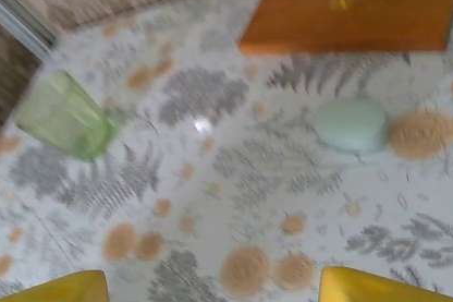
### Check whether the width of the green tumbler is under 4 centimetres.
nope

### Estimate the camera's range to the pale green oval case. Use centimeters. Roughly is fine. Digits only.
33

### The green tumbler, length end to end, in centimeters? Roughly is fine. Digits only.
11

